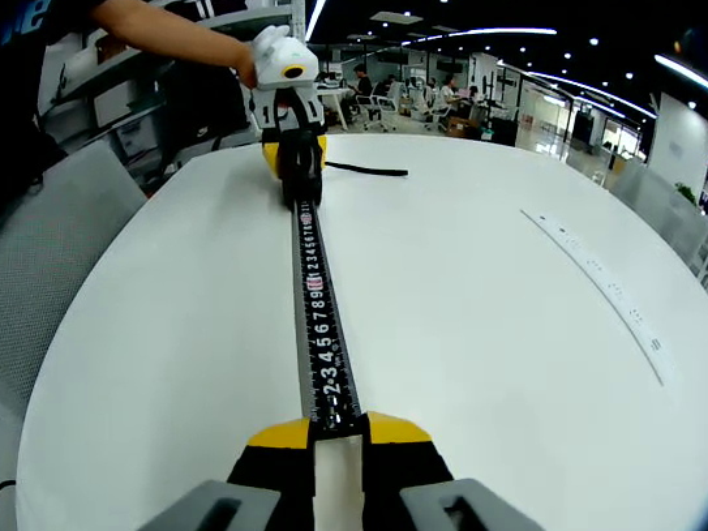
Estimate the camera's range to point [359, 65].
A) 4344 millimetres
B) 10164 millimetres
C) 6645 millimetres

A)

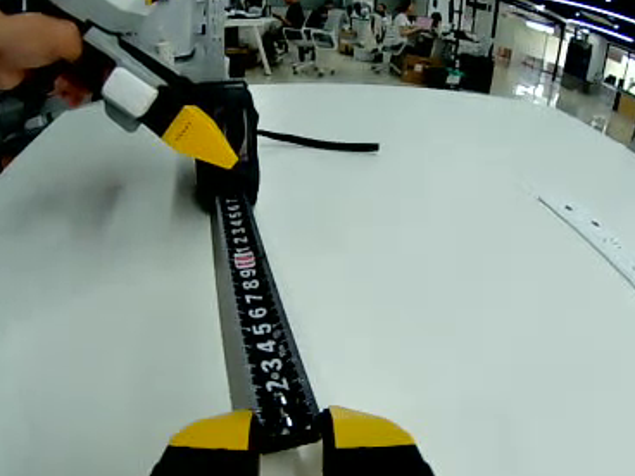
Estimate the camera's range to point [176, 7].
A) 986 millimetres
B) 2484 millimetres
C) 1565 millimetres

A)

